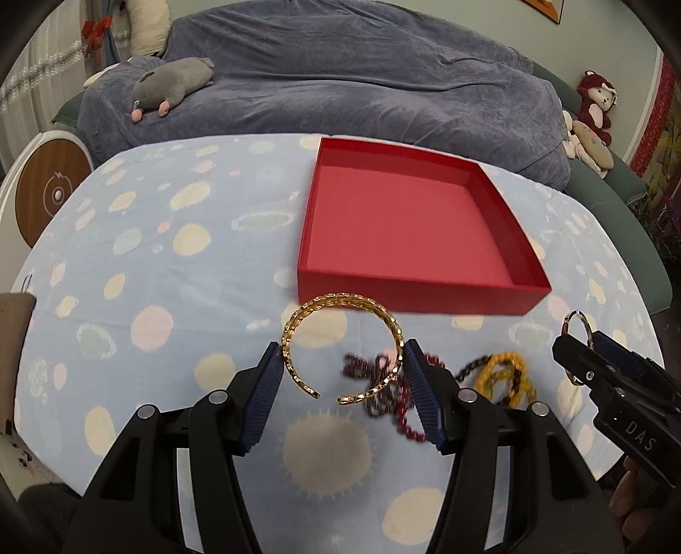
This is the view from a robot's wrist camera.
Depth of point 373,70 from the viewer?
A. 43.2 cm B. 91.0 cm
B.
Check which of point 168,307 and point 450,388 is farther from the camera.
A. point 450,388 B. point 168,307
B.
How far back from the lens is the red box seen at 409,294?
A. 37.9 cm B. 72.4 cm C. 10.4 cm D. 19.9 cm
D.
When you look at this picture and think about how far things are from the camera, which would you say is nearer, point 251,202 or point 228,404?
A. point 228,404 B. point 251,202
A.
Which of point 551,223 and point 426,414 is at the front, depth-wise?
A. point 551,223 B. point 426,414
B.
